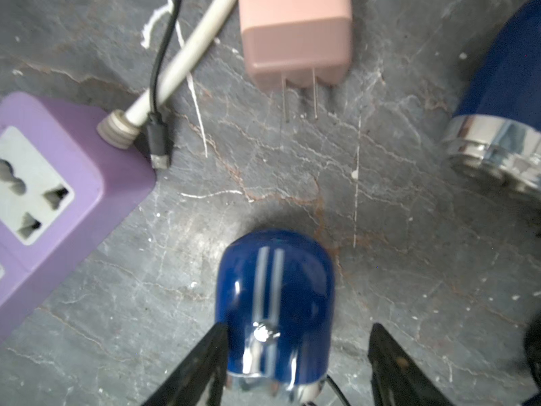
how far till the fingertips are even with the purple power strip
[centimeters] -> approx. 2.4 cm
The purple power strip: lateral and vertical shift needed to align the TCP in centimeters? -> left by 7.9 cm / up by 5.5 cm
